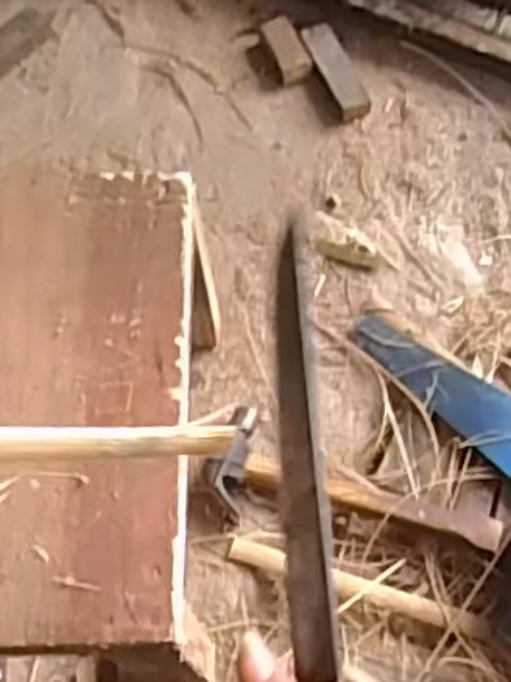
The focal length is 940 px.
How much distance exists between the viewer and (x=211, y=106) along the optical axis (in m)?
0.972

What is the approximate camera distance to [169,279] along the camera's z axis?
0.632m

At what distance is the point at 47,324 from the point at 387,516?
0.318 metres

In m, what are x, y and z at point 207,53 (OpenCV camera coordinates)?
(-0.048, -0.296, 1.006)

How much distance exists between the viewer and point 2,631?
1.763 feet

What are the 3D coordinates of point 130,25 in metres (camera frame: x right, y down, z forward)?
(-0.130, -0.329, 1.026)

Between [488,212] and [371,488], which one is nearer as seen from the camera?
[371,488]

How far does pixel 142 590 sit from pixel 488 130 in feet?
2.016

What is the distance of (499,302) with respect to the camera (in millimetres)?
878

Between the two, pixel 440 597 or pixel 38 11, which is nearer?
pixel 440 597

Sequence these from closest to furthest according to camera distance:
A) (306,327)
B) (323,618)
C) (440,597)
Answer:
(323,618), (306,327), (440,597)

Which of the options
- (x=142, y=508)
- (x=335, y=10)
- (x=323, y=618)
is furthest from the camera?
(x=335, y=10)

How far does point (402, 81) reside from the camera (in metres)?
0.973

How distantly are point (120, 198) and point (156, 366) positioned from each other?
0.431 ft

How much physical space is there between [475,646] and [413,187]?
43.8 centimetres

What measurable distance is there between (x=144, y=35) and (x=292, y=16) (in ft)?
0.512

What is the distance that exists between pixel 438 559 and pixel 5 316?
400mm

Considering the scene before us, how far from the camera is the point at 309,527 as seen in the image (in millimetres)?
448

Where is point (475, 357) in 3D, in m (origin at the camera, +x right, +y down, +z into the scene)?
(0.201, 0.016, 0.844)

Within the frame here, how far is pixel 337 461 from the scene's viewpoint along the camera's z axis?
80.1 centimetres

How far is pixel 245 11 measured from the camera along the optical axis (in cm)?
102.0

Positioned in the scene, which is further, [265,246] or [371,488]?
[265,246]

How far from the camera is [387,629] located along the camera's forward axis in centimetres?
76.0
